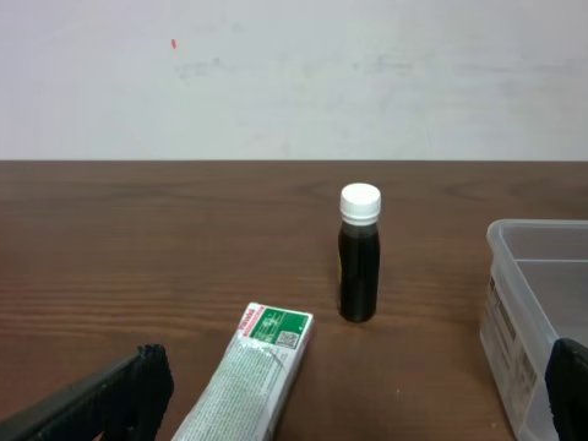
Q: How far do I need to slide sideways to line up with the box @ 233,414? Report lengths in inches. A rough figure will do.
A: 3 to the left
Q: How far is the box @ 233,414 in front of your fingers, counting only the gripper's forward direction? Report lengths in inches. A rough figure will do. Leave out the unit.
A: 3
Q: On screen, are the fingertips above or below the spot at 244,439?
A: above
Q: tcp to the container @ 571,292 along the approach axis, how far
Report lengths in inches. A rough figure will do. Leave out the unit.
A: 7
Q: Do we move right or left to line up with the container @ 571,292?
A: right
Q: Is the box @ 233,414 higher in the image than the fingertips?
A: no
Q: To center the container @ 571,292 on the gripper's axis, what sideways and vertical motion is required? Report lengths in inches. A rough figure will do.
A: 7 to the right, then 4 down
